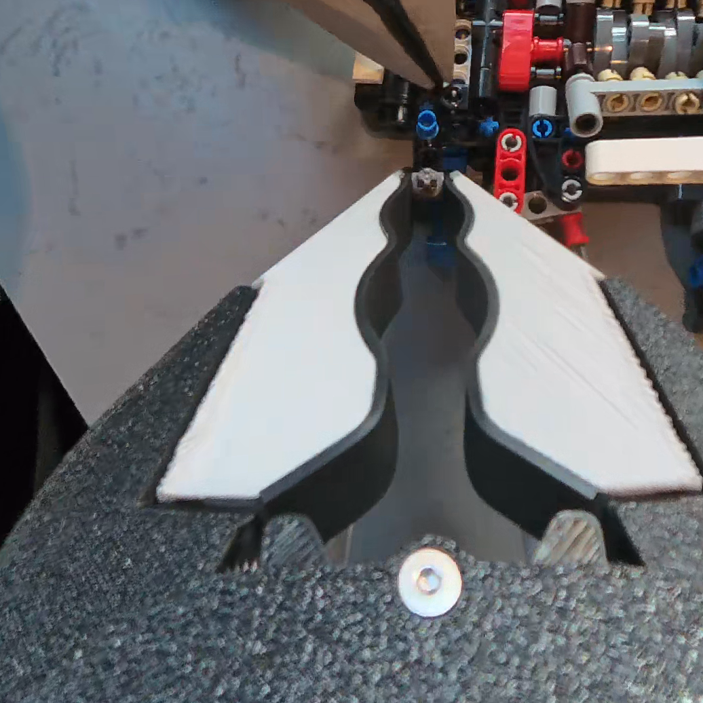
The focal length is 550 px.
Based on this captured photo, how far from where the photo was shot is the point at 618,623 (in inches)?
2.06

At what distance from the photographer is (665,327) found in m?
0.082

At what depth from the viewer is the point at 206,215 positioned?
17.9 centimetres

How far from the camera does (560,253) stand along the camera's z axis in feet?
0.318

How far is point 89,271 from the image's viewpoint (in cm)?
18.9

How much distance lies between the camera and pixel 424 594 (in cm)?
6.1

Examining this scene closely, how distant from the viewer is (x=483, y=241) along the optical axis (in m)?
0.102

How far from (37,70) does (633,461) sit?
225 mm

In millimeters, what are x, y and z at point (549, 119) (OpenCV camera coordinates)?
(50, -60, 124)

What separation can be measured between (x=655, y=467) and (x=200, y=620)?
5.1 centimetres

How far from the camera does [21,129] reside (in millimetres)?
196

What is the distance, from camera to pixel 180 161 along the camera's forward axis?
182mm

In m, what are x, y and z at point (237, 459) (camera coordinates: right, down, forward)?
(-0.013, 0.011, 0.074)

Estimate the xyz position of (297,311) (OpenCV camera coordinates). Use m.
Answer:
(-0.008, -0.008, 0.092)
